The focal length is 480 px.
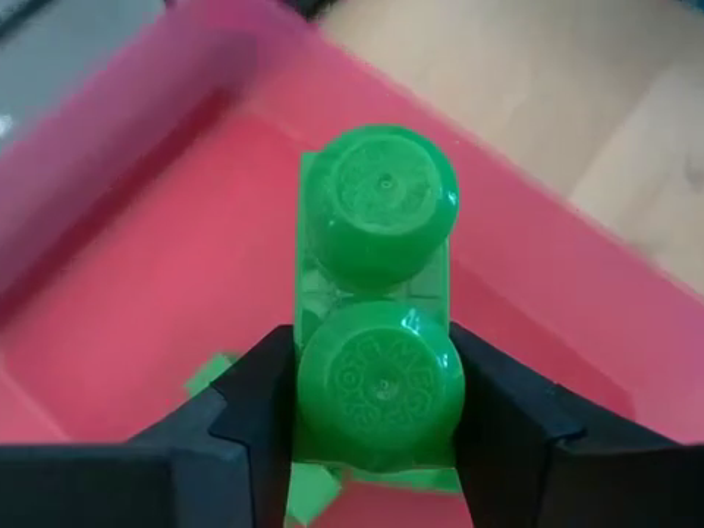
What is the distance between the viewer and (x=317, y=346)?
0.252ft

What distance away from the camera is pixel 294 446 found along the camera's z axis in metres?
0.09

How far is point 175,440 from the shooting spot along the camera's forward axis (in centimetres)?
5.8

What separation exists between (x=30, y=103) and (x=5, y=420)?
0.527ft

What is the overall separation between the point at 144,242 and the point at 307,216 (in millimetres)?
155

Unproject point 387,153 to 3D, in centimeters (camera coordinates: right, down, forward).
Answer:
(0.6, -1.8, 7.9)

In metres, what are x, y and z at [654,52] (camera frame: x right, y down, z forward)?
(0.156, -0.110, 0.255)

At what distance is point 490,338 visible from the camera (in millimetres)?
208

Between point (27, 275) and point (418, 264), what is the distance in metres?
0.19

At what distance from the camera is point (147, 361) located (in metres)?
0.20

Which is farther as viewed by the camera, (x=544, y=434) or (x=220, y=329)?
(x=220, y=329)

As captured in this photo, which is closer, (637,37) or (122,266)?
(122,266)

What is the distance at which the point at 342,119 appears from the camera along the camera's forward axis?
20.3 centimetres

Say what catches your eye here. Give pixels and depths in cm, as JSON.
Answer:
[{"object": "green block", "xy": [379, 279], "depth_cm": 8.5}]

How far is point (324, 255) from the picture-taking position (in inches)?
3.34

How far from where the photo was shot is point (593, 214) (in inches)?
8.95

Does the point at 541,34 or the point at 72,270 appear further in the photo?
the point at 541,34

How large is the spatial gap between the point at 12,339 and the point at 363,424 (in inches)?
7.65
